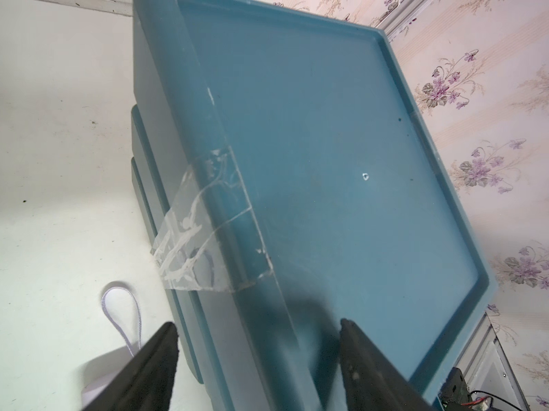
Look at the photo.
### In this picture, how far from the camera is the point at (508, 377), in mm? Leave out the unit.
613

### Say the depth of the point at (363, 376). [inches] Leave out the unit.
2.9

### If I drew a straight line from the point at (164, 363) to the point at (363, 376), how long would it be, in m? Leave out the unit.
0.067

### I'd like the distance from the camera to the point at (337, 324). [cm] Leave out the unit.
9.7

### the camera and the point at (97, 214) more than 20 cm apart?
yes

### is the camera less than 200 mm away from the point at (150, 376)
yes

